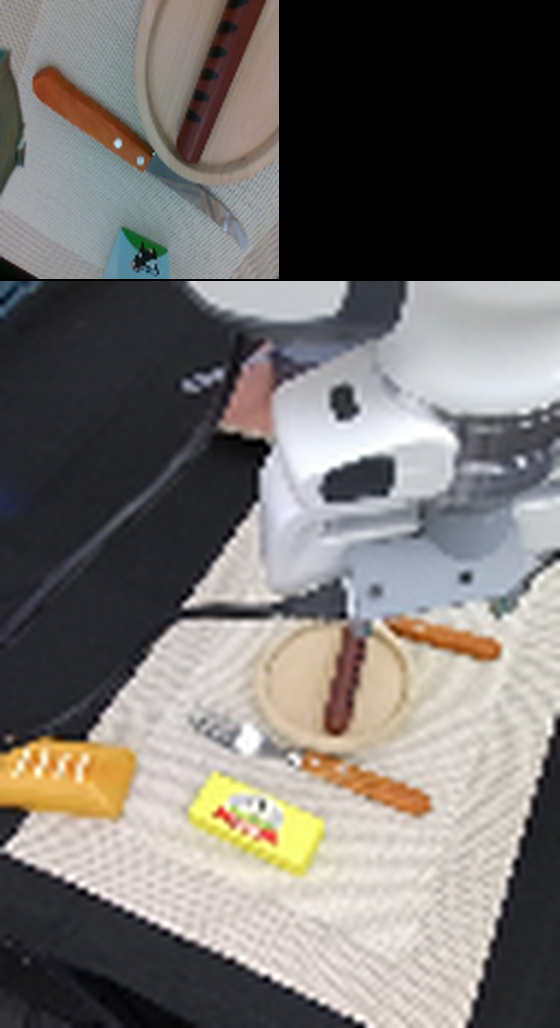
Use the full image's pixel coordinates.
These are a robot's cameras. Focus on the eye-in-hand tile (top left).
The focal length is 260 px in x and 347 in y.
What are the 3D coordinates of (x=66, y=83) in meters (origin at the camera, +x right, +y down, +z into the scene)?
(-0.054, -0.032, 0.197)

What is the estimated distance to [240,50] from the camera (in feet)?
0.553

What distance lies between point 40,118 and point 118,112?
0.063 metres

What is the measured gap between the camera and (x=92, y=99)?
20.4cm

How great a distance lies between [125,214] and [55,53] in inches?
4.64

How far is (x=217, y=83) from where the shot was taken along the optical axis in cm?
17.6

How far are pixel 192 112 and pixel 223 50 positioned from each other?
36mm

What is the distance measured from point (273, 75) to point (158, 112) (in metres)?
0.083

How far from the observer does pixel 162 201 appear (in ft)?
0.763

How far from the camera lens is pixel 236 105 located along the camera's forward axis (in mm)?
196

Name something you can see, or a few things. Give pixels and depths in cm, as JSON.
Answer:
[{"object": "small white-and-blue carton", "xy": [140, 255], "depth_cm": 24.4}, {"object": "orange handle", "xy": [92, 120], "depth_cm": 20.3}]

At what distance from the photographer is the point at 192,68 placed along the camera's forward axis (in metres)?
0.187

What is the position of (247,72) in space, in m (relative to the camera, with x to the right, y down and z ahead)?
(0.076, -0.036, 0.187)

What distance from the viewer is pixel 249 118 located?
0.200 m

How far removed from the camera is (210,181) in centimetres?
20.5
